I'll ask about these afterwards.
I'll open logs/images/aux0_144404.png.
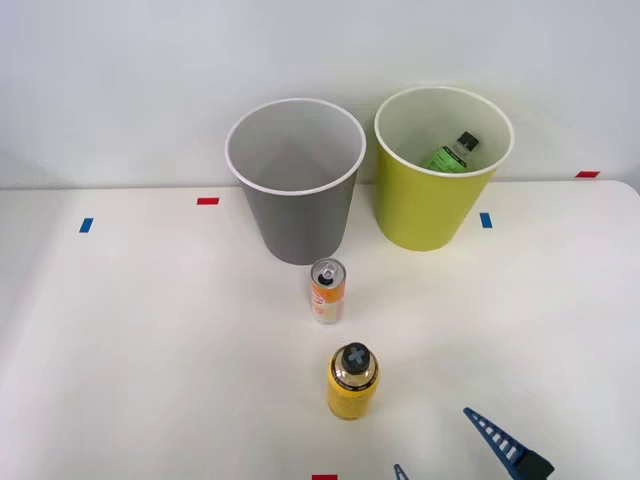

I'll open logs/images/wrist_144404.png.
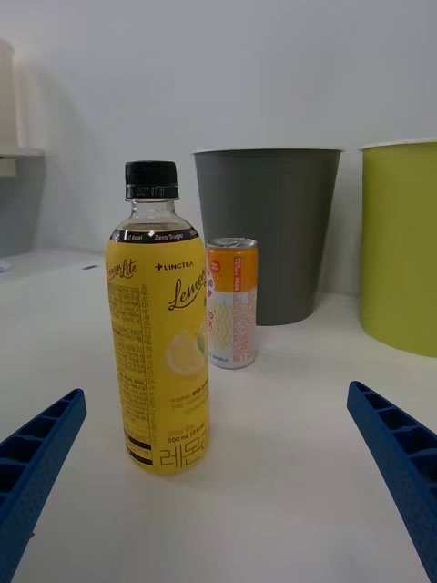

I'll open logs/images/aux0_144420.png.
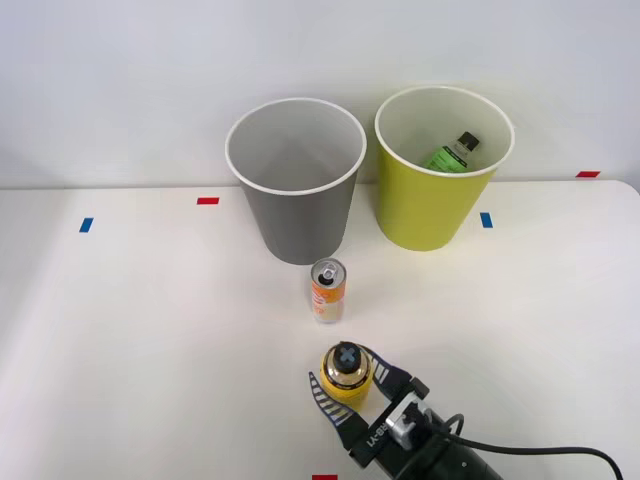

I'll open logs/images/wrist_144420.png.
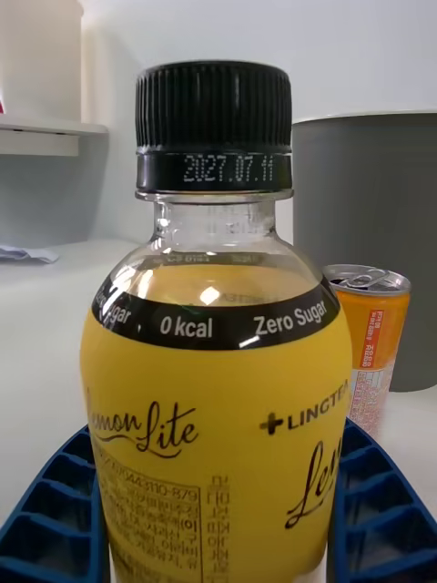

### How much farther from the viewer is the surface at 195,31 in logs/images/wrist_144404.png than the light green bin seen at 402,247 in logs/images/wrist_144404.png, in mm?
246 millimetres

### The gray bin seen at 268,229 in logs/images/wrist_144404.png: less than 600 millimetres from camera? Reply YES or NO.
YES

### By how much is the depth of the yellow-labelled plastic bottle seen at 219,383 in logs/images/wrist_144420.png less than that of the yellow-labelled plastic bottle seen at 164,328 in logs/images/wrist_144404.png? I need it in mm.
142 millimetres

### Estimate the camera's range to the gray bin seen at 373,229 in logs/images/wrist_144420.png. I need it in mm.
273 millimetres

